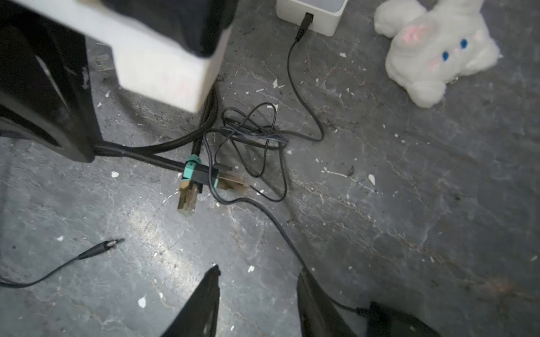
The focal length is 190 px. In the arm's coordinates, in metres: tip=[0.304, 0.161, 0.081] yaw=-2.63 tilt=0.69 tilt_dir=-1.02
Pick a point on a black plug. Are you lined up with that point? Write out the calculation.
Black plug: pixel (308, 19)
Spot straight below the gripper: (260, 250)
Gap right in the image ≈ 0.050 m
Gap up in the image ≈ 0.208 m
Image right, in the arm's axes = (cos(yaw), sin(yaw)) = (cos(-2.63), sin(-2.63)) = (-0.872, -0.490)
Image up, in the arm's axes = (-sin(yaw), cos(yaw)) = (0.490, -0.872)
Move = gap right × image right + gap up × image up = 0.050 × (-0.872, -0.490) + 0.208 × (0.490, -0.872) = (0.058, -0.206) m
New position = tip + move = (0.304, 0.161) + (0.058, -0.206) = (0.362, -0.045) m
Length of the move = √(0.058² + (-0.206)²) = 0.214 m
Lined up (within 0.02 m)? 0.214 ≥ 0.02, so no
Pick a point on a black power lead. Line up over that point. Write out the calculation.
Black power lead: pixel (102, 247)
Spot straight below the gripper: (260, 250)
Gap right in the image ≈ -0.140 m
Gap up in the image ≈ 0.003 m
Image right, in the arm's axes = (cos(yaw), sin(yaw)) = (cos(-2.63), sin(-2.63)) = (-0.872, -0.490)
Image up, in the arm's axes = (-sin(yaw), cos(yaw)) = (0.490, -0.872)
Move = gap right × image right + gap up × image up = -0.140 × (-0.872, -0.490) + 0.003 × (0.490, -0.872) = (0.124, 0.066) m
New position = tip + move = (0.304, 0.161) + (0.124, 0.066) = (0.428, 0.227) m
Length of the move = √(0.124² + 0.066²) = 0.140 m
Lined up to begin with (within 0.02 m)? 0.140 ≥ 0.02, so no
